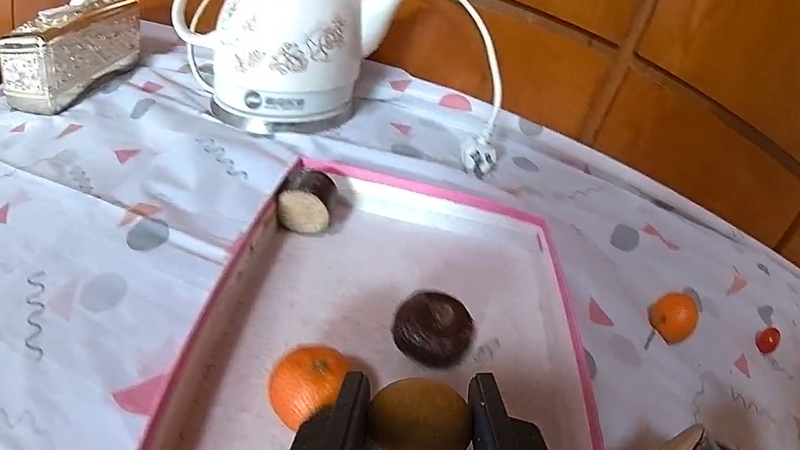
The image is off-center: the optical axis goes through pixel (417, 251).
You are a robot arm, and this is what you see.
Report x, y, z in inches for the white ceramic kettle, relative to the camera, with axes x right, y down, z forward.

-4.2, -7.7, 12.5

